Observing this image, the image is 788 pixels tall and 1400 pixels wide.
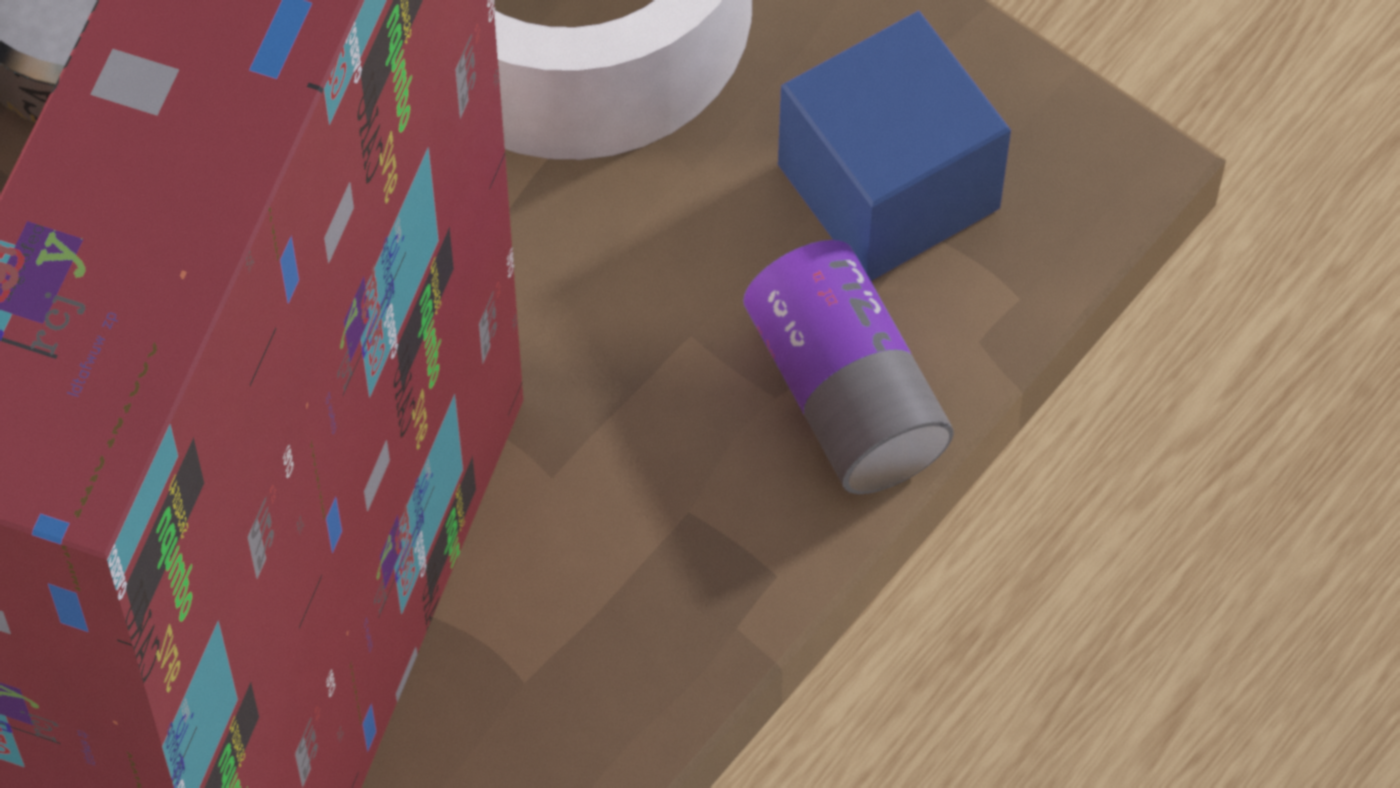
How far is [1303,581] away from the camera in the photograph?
1987mm

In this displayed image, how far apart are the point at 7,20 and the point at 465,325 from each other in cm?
19.5

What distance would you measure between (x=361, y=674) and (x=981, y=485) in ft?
3.255

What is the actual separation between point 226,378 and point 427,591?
26.5 centimetres

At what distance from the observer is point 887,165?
111.9cm

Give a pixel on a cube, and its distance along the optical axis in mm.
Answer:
(893, 145), 1122 mm

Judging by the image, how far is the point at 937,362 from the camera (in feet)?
3.749

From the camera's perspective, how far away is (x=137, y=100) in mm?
833

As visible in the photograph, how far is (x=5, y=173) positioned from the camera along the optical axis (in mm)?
1168

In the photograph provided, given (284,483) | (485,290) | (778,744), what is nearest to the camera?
(284,483)

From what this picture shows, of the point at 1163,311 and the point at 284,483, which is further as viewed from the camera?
the point at 1163,311

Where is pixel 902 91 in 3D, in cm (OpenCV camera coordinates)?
(5.5, -8.2, 112.9)

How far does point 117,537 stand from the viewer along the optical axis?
790 mm

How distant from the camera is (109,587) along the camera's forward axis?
80.1 centimetres

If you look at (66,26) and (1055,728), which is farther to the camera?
(1055,728)

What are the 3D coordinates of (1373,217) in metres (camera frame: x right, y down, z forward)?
(0.334, -0.087, 2.076)

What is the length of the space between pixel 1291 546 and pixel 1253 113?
23.9 cm

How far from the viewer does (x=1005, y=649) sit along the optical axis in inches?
77.58
